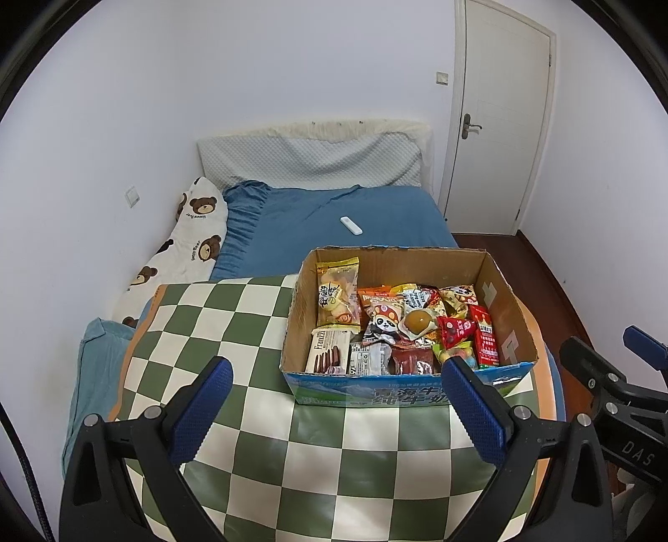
the spot at (250, 262) camera range: 43.7 inches
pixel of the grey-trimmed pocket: Not in this picture
white remote in view: Yes
